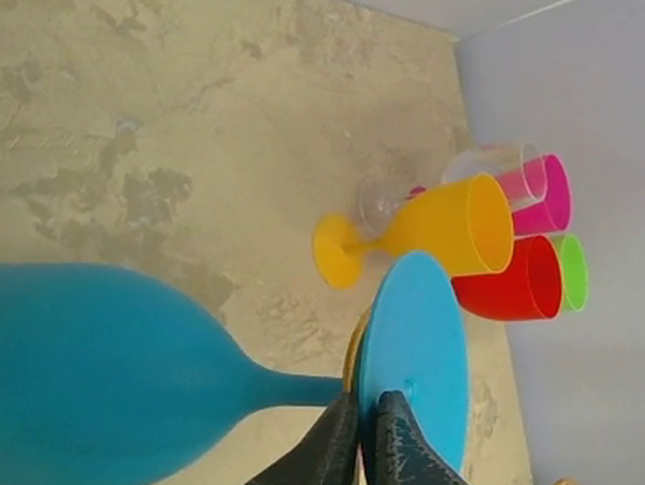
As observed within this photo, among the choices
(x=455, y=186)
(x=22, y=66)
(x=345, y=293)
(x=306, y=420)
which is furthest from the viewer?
(x=345, y=293)

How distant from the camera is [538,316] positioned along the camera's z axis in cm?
60.3

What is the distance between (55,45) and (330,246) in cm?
28.2

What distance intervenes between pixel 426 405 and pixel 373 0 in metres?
0.65

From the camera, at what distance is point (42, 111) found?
1.431ft

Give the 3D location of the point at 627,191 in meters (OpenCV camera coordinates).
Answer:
(0.400, -0.068, 0.818)

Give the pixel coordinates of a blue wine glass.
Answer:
(30,377)

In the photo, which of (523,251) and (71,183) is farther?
(523,251)

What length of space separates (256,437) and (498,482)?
44.5 centimetres

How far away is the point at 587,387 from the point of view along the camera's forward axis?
0.87 metres

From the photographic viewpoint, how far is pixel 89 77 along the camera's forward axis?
46.5 cm

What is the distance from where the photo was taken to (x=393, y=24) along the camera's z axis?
0.79 meters

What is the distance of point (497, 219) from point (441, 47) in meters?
0.40

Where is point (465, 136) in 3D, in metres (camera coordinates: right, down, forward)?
(0.198, -0.146, 0.894)

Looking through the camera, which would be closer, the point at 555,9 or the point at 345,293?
the point at 345,293

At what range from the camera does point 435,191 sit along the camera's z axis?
0.55 metres

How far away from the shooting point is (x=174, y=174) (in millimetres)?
506

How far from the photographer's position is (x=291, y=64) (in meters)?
0.63
